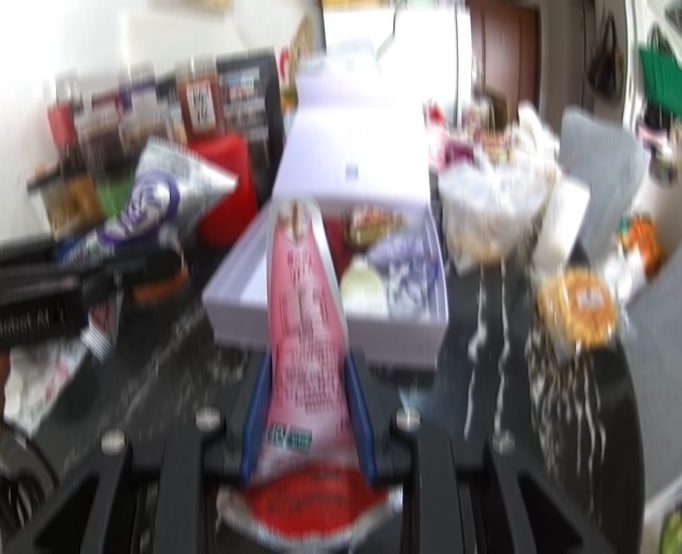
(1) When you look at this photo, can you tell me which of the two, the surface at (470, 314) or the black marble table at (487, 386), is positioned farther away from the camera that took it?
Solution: Depth comparison of the surface at (470, 314) and the black marble table at (487, 386): the farther is the surface at (470, 314).
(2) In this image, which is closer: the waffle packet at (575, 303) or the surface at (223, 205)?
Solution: Between the waffle packet at (575, 303) and the surface at (223, 205), the lens is nearest to the waffle packet at (575, 303).
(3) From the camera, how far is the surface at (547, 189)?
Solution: The surface at (547, 189) sits 36.4 cm from the camera.
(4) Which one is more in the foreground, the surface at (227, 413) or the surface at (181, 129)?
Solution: The nearer to the camera, of the surface at (227, 413) and the surface at (181, 129), is the surface at (227, 413).
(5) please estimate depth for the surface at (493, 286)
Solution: Along the camera's viewing axis, the surface at (493, 286) is 36.9 cm out.
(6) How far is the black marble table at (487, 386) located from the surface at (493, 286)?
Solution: A straight line from the black marble table at (487, 386) to the surface at (493, 286) would be 15.0 cm long.
